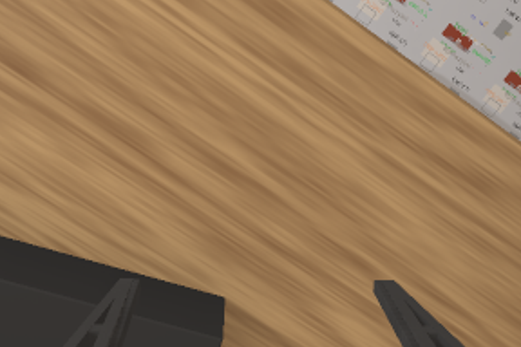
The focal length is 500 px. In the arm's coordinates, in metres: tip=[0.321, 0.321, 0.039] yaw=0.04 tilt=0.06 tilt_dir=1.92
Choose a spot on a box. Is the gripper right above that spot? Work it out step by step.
Box: at (17, 317)
Where the gripper would land: (251, 219)
Gap right in the picture ≈ -0.094 m
Gap up in the picture ≈ -0.029 m
Picture right, in the arm's axes = (cos(yaw), sin(yaw)) = (cos(0.04), sin(0.04)) = (0.999, 0.040)
Picture up, in the arm's axes = (-sin(yaw), cos(yaw)) = (-0.040, 0.999)
Move = gap right · picture right + gap up · picture up = -0.094 · (0.999, 0.040) + (-0.029) · (-0.040, 0.999) = (-0.093, -0.033) m
Target = tip + move = (0.321, 0.321) + (-0.093, -0.033) = (0.228, 0.288) m
Distance to move = √((-0.093)² + (-0.033)²) = 0.099 m
Lined up (within 0.02 m)? 0.099 ≥ 0.02, so no
